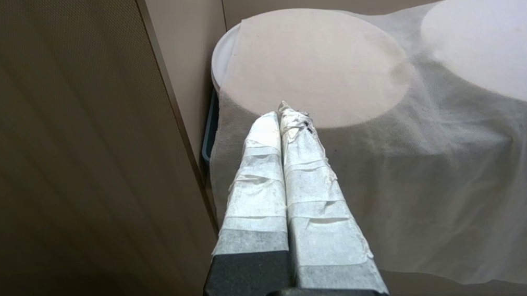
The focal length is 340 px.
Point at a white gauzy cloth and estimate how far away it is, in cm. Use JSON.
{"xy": [457, 169], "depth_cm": 34.8}
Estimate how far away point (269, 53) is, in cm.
42.4
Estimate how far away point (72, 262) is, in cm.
65.6
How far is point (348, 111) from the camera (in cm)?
34.4
